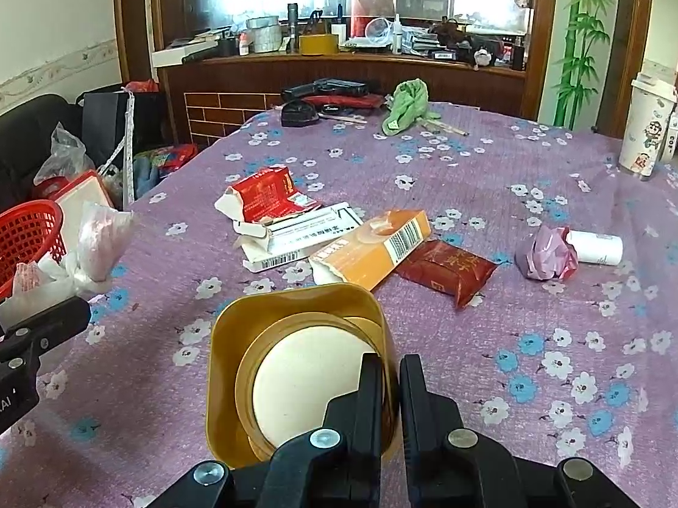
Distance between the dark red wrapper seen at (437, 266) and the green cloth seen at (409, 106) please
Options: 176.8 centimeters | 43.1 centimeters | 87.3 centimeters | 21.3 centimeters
43.1 centimeters
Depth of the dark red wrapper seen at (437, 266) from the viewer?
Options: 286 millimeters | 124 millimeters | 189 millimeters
286 millimeters
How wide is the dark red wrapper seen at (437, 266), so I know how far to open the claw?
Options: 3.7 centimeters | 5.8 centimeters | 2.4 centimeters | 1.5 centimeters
3.7 centimeters
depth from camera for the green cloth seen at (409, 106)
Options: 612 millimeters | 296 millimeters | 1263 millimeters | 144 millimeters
612 millimeters
